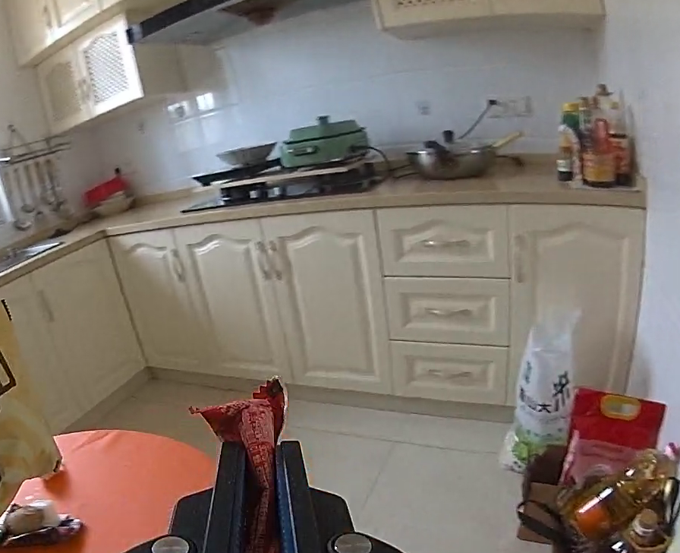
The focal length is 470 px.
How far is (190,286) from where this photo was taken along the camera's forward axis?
1.800 metres

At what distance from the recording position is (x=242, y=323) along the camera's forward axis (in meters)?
1.770

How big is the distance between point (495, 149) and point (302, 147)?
2.115 ft

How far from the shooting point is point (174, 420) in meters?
1.777

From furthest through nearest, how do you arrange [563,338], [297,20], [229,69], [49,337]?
[229,69]
[297,20]
[49,337]
[563,338]

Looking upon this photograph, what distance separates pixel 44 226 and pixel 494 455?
2.322 meters

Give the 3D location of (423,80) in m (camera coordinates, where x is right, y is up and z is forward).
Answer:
(0.352, 0.777, 1.734)

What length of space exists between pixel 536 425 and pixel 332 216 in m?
0.869

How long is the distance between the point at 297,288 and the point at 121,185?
1419 mm

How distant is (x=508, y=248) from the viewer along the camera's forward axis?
130.4cm

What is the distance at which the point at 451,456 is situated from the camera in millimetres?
1419

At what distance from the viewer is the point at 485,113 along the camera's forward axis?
5.567 ft

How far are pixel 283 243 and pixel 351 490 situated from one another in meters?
0.832

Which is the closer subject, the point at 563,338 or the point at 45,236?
the point at 563,338

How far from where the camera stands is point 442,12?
1.331 m

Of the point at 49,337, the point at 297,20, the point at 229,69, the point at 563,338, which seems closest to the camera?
the point at 563,338

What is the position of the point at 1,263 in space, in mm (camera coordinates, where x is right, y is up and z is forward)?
(-1463, 101, 1666)

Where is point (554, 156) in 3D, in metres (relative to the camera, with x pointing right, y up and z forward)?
(0.842, 0.477, 1.648)

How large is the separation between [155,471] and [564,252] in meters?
1.193

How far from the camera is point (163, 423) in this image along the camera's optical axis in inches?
69.15

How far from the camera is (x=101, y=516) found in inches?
15.67

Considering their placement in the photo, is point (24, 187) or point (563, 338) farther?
point (24, 187)

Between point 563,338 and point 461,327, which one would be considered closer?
point 563,338
